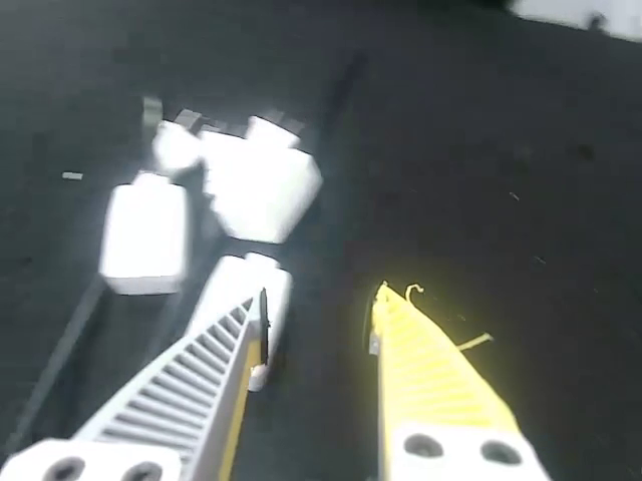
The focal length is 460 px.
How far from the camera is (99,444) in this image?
75mm

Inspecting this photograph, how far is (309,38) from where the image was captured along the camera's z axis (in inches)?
13.29

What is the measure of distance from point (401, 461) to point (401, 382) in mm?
19

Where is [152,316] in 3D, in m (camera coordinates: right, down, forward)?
(-0.067, 0.035, 0.197)

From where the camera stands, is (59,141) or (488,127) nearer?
(59,141)

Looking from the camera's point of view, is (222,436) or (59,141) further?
(59,141)

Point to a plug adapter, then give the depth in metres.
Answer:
(264, 189), 0.209 metres

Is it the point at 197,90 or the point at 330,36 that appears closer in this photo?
the point at 197,90

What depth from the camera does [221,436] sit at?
0.303ft

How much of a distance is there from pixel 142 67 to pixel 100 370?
20.1 centimetres

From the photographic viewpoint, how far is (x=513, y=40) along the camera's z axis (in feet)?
1.192

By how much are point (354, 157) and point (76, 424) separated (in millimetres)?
189

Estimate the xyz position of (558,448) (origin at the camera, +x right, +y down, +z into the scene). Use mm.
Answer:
(100, 86, 183)

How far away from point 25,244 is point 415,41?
0.295 metres

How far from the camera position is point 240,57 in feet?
1.034

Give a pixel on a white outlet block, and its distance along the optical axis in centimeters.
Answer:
[145,237], 19.5 centimeters

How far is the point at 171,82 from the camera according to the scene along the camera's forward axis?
292 millimetres

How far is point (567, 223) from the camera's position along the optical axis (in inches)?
10.00

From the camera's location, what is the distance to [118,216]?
20.2 cm
